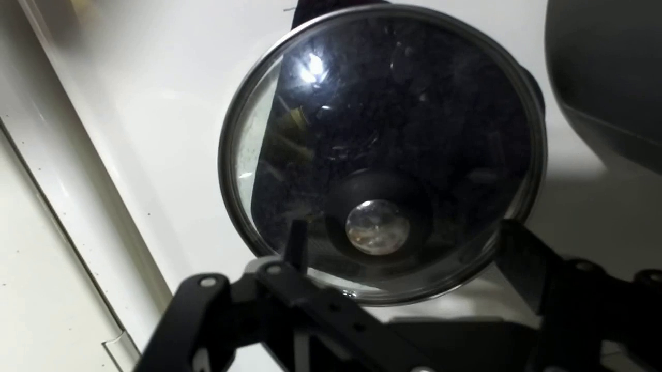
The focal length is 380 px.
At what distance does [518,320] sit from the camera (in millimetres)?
288

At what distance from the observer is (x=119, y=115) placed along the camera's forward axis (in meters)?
0.222

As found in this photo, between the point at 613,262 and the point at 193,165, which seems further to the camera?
the point at 613,262

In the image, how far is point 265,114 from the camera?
22.1 centimetres

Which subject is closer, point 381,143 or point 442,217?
point 381,143

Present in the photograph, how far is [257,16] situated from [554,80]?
16.3 centimetres

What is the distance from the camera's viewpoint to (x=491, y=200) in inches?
9.34

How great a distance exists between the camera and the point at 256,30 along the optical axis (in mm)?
203

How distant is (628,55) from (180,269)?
0.275 meters

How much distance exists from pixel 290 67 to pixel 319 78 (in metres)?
0.017

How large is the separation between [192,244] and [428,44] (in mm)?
195

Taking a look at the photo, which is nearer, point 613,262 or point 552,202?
point 552,202

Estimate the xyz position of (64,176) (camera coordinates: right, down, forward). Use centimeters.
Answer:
(-16.4, -0.7, 23.2)

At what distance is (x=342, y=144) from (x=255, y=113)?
5.3cm

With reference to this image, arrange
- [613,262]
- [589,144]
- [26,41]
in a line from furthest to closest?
[613,262] > [589,144] > [26,41]

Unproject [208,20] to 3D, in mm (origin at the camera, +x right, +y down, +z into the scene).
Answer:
(-66, -89, 201)

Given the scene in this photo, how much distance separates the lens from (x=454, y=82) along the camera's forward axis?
0.208 meters

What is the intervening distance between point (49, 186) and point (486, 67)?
267 mm

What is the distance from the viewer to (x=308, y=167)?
22.8 cm

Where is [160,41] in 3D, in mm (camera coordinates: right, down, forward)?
(-93, -79, 205)

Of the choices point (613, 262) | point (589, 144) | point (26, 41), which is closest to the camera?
point (26, 41)

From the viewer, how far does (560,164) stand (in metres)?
0.235

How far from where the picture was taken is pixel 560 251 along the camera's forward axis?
26.4 centimetres
